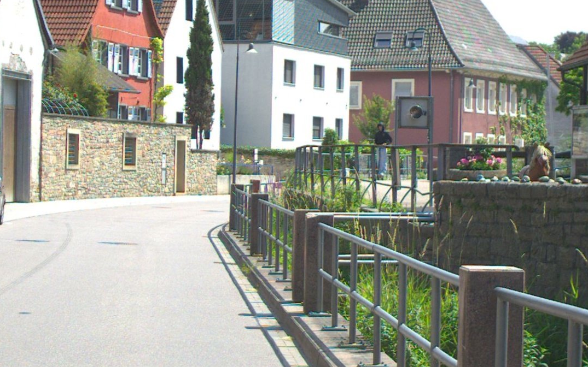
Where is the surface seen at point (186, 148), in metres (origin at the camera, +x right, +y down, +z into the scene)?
(-4.28, -1.38, 74.85)

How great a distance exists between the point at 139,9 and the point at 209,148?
639 cm

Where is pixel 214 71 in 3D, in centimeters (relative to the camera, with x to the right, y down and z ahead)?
(-336, -471, 7924)

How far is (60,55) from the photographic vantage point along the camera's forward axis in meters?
62.4

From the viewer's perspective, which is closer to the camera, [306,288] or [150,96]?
[306,288]

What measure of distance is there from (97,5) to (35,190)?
577 inches

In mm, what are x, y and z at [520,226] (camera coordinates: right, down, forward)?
(2405, 459, 20022)

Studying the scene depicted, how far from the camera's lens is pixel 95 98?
224ft

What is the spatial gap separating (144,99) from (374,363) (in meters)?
62.4

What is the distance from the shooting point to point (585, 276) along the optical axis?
18.9m

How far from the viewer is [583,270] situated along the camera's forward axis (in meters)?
18.9

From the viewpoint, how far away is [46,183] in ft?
201

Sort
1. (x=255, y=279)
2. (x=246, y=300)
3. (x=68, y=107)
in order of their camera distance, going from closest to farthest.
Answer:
(x=246, y=300), (x=255, y=279), (x=68, y=107)

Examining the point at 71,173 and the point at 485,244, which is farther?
the point at 71,173

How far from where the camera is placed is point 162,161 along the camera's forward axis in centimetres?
7256

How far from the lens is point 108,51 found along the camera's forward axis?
6848 cm

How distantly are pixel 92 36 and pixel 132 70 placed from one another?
12.5ft

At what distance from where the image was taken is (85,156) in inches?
2557

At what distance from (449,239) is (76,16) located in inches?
2095

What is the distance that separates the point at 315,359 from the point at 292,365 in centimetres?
64

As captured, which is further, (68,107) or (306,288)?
(68,107)

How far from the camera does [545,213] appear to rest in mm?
19555

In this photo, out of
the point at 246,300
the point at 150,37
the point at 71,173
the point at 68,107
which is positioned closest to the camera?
the point at 246,300
